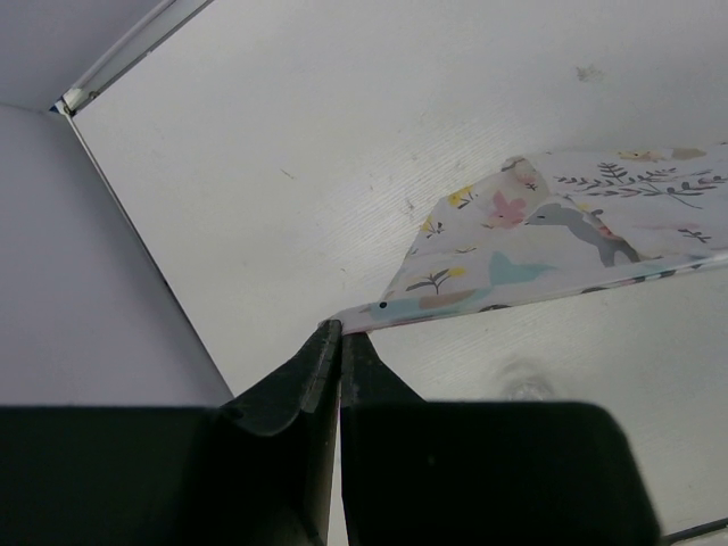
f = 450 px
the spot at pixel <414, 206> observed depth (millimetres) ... 444
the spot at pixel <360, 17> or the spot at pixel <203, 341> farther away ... spot at pixel <203, 341>
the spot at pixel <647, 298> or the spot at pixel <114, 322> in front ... spot at pixel <647, 298>
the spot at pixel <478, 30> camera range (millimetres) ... 405
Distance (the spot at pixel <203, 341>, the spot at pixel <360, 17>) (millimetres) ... 389
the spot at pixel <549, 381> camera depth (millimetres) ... 444
